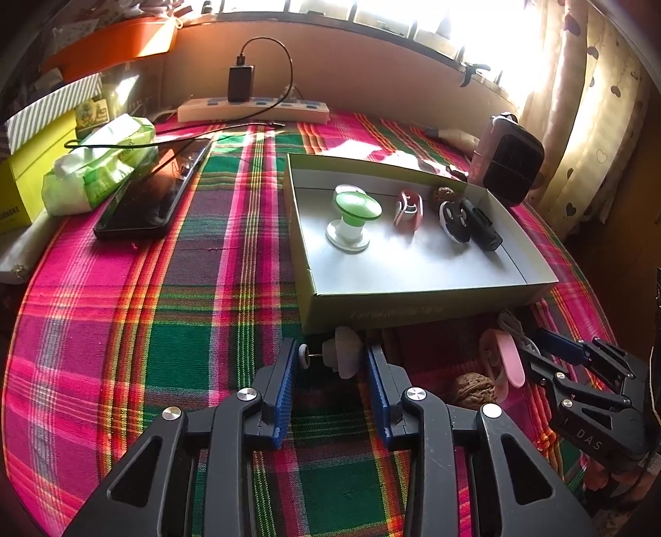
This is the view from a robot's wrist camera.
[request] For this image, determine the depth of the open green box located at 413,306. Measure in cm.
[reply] Approximately 13.0 centimeters
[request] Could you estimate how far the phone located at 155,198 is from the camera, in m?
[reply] Approximately 0.166 meters
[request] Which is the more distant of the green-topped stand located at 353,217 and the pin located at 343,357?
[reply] The green-topped stand
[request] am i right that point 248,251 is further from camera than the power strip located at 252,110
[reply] No
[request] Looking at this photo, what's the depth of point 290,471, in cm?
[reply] Approximately 9.1 centimeters
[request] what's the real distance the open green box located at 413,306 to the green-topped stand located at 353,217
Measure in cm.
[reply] Approximately 6.8 centimeters
